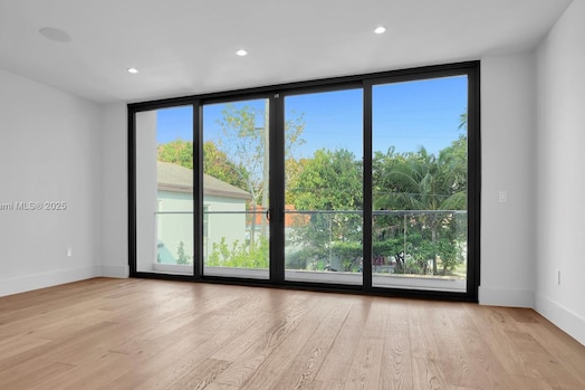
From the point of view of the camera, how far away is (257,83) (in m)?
4.38

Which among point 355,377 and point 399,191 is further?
point 399,191

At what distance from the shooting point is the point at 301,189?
14.7 ft

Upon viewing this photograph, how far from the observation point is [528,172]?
3.57 meters

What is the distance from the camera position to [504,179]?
3633 millimetres

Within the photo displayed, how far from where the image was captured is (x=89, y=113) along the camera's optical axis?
5.00m

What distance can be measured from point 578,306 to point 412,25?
2.43 m

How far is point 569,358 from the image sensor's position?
2.29m

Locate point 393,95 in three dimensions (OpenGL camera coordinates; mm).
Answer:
(1122, 1105, -4181)

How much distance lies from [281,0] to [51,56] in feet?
8.03

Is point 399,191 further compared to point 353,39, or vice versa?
point 399,191

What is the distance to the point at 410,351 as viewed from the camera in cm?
236

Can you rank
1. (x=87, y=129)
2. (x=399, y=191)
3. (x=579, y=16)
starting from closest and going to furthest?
(x=579, y=16)
(x=399, y=191)
(x=87, y=129)

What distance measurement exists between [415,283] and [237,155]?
2652 millimetres

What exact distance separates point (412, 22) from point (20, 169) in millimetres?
4292

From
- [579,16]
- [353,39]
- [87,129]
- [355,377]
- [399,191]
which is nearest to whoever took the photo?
[355,377]

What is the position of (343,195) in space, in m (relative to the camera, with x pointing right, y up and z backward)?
(0.59, 0.00, -4.33)

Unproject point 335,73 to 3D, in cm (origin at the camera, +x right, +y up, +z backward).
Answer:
(47, 133, -409)

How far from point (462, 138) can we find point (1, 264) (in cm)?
507

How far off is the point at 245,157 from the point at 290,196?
2.68 feet

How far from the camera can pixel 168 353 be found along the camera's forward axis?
88.7 inches

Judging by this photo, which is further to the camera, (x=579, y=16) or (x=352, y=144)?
(x=352, y=144)

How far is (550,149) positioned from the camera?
318cm
